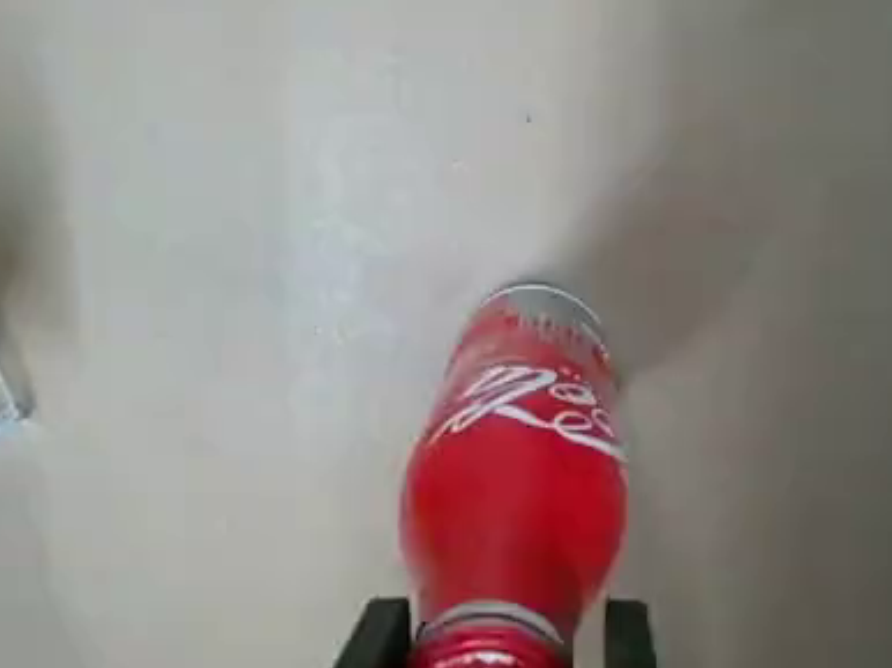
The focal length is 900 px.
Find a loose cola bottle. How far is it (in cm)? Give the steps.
Pixel: (511, 495)
Endpoints: (404, 555), (614, 558)
Size in the image = √((614 − 404)² + (558 − 555)²) = 210 px
Physical size ≈ 4.2 cm
Depth = focal length × physical size / size in the image = 900 × 4.2 / 210 = 18.0 cm
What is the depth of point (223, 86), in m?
0.288
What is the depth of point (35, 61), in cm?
29.0
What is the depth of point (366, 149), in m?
0.291
